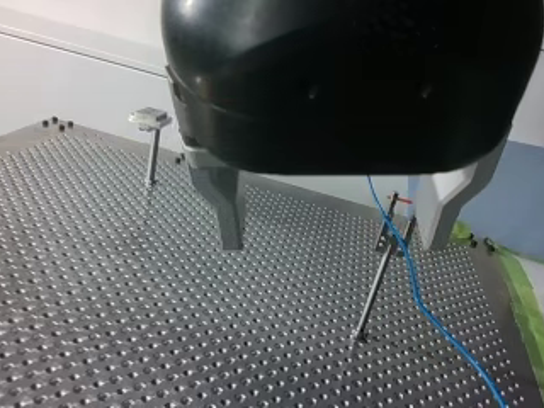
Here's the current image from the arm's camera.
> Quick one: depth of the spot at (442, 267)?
750 mm
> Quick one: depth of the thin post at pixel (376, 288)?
526 mm
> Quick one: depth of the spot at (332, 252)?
718 mm
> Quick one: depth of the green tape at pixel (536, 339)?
623 mm
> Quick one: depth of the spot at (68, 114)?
1460 mm
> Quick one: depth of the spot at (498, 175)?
1154 mm
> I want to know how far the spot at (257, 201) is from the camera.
824 mm
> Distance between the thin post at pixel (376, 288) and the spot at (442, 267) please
266 mm
